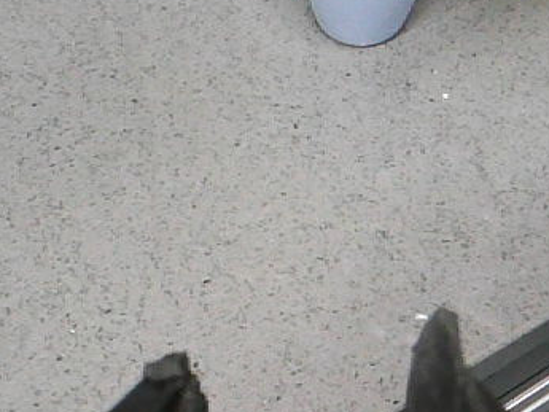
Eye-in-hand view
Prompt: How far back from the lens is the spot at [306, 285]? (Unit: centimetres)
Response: approximately 36.5 cm

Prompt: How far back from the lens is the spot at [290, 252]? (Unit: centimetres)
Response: approximately 37.5 cm

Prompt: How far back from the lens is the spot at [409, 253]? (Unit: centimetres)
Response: approximately 37.1 cm

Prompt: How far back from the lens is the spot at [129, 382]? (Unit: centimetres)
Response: approximately 34.4 cm

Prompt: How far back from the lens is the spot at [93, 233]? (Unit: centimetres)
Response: approximately 38.8 cm

